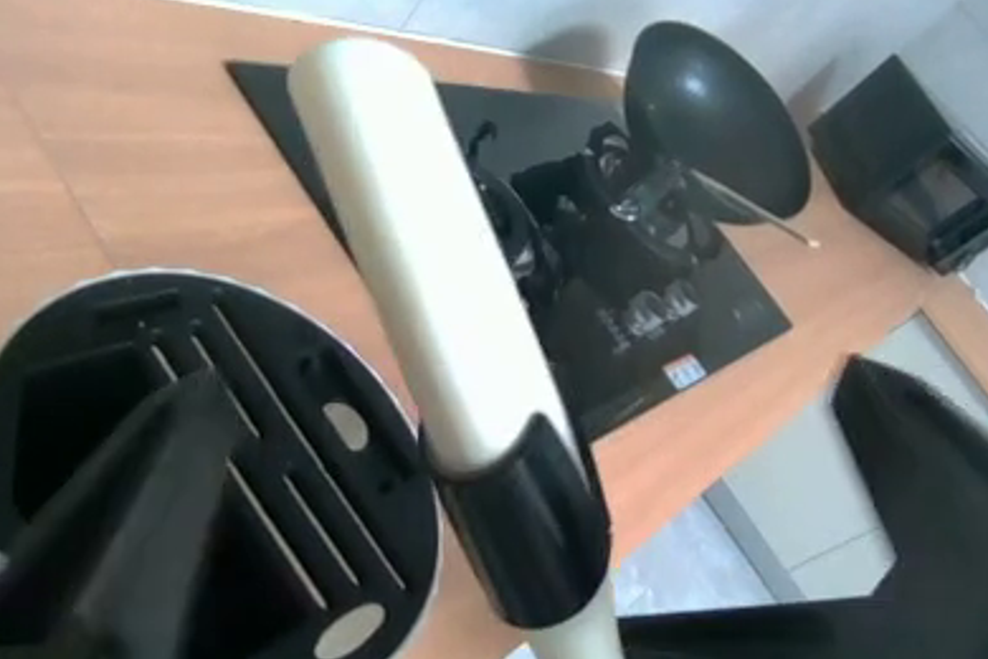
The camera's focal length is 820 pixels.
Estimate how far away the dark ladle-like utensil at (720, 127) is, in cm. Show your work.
Actual span ≈ 28.8 cm
Edge pixels: (634, 51), (805, 202)
Apparent span = √((805 − 634)² + (202 − 51)²) = 228 px
Depth = focal length × actual span ÷ apparent span = 820 × 28.8 ÷ 228 = 103.6 cm
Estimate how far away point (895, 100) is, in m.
1.499
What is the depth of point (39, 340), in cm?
20.8
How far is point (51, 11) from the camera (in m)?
0.561
